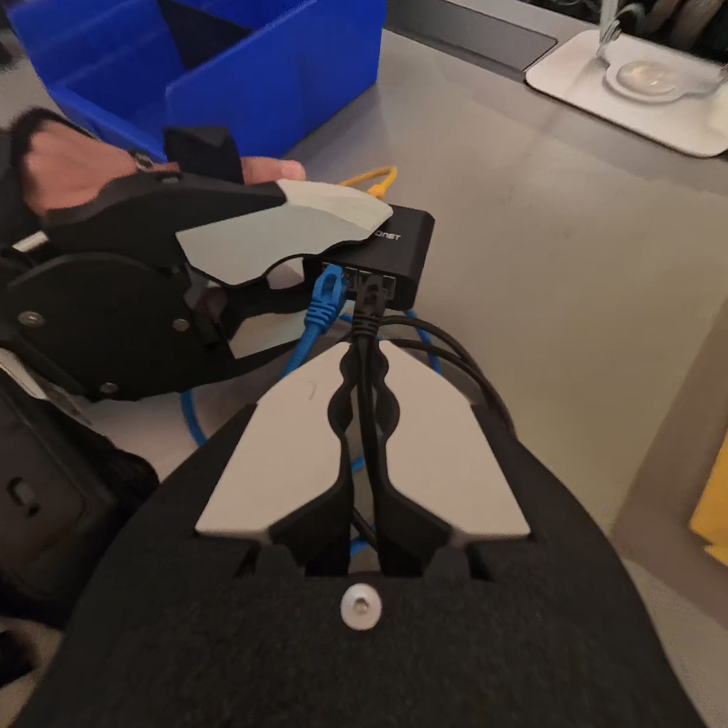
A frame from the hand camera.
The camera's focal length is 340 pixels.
Query: Determine whether the point at column 174, row 426 is located at a distance greater than 17 cm from the camera.
Result: Yes
Query: Out of the switch at column 402, row 243 and the desk at column 571, row 277, which is closer in?
Result: The switch
Query: The point at column 288, row 220 further away than the point at column 55, row 417?
Result: Yes
Query: how far is it the switch at column 402, row 243 to the desk at column 571, row 277
[centimetres] Roughly is fine.
Result: 21 cm
Query: The point at column 7, row 398 is less than 5 cm from camera, true?
Result: No
